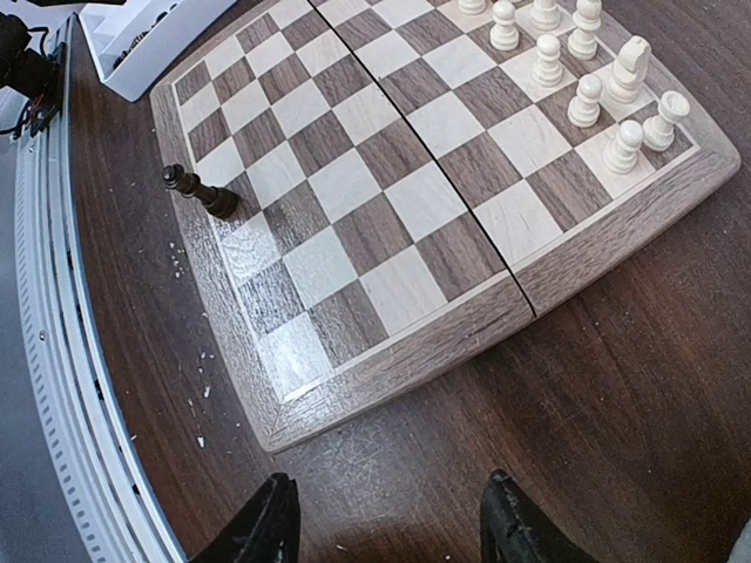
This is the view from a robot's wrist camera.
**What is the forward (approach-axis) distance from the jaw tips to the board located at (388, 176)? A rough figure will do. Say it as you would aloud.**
Thirteen centimetres

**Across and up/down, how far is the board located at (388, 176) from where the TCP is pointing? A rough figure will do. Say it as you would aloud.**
Right: zero centimetres, up: six centimetres

